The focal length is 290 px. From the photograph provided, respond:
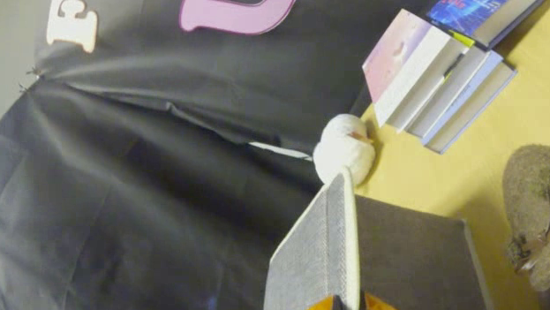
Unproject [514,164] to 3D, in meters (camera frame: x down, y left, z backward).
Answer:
(0.003, -0.176, -0.162)

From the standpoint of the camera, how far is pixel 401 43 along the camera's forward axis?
384mm

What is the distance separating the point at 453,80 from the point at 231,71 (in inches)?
26.28

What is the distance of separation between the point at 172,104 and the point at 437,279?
93.5 cm

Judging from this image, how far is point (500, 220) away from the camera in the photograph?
211 millimetres

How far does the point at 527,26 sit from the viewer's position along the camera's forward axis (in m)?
0.229

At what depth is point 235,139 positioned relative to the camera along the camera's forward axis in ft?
3.074

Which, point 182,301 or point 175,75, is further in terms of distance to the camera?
point 175,75

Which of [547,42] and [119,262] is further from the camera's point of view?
[119,262]

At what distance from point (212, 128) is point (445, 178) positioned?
2.460 ft

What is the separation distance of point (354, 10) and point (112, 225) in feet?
2.845

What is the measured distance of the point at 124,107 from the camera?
888 millimetres

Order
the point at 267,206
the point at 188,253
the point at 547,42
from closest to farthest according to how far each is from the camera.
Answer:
1. the point at 547,42
2. the point at 188,253
3. the point at 267,206

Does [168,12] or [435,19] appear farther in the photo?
[168,12]

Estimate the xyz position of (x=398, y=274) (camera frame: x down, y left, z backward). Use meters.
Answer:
(0.087, -0.076, -0.157)

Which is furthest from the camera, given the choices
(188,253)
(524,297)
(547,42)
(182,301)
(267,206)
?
(267,206)

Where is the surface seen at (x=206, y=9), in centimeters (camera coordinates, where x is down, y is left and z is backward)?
(-47.0, 22.3, -71.1)

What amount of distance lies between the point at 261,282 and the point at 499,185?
0.588m

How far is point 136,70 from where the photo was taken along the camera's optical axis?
33.79 inches

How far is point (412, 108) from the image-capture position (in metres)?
0.323

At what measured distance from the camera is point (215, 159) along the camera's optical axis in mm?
859

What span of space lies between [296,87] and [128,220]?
619 millimetres

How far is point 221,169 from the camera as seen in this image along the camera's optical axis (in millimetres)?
845
